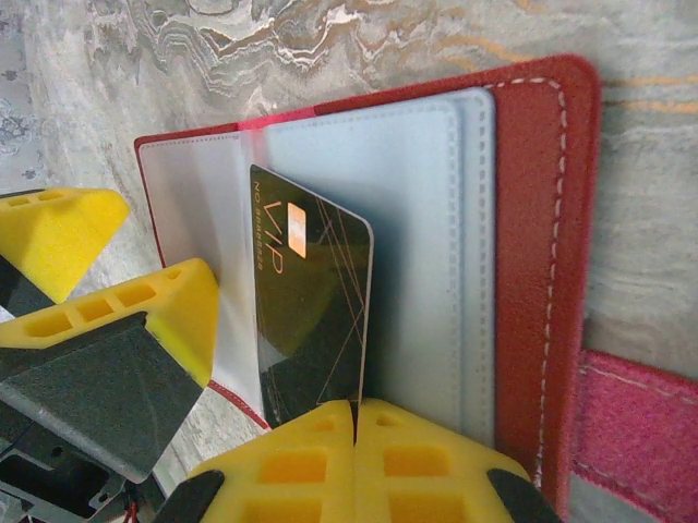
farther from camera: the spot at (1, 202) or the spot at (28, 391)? spot at (1, 202)
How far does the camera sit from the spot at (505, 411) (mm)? 72
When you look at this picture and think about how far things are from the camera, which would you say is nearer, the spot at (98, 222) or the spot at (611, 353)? spot at (611, 353)
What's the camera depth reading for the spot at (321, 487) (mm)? 60
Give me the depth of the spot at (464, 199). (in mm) 69
